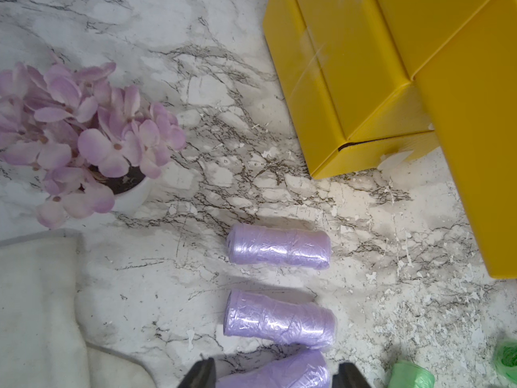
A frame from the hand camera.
Question: how far ahead along the gripper direction is the small purple flower pot @ (84,142)
Options: 27 cm | 9 cm | 15 cm | 46 cm
Answer: 9 cm

Question: To point the jaws dead-on at the small purple flower pot @ (84,142), how much should they move horizontally and vertically in the gripper's own frame?
Options: left by 10 cm / up by 6 cm | left by 10 cm / down by 6 cm | right by 10 cm / up by 6 cm | right by 10 cm / down by 6 cm
Answer: left by 10 cm / up by 6 cm

